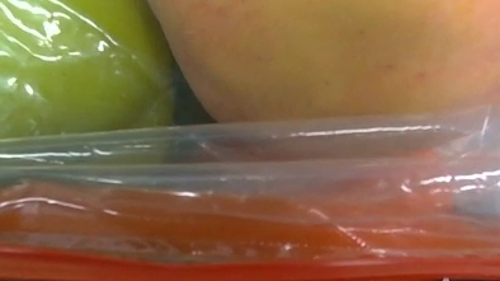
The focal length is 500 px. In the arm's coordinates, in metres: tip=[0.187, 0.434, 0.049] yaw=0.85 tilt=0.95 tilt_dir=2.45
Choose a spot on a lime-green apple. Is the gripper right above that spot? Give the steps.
Lime-green apple: pixel (41, 41)
Where the gripper would land: (322, 217)
Gap right in the image ~ -0.056 m
Gap up in the image ~ 0.041 m
Image right, in the arm's axes = (cos(yaw), sin(yaw)) = (cos(0.85), sin(0.85)) = (0.660, 0.751)
Image up, in the arm's axes = (-sin(yaw), cos(yaw)) = (-0.751, 0.660)
Move = gap right * image right + gap up * image up = -0.056 * (0.660, 0.751) + 0.041 * (-0.751, 0.660) = (-0.068, -0.015) m
New position = tip + move = (0.187, 0.434) + (-0.068, -0.015) = (0.119, 0.419) m
Distance to move = sqrt((-0.068)**2 + (-0.015)**2) = 0.070 m
Lined up (within 0.02 m)? 0.070 >= 0.02, so no
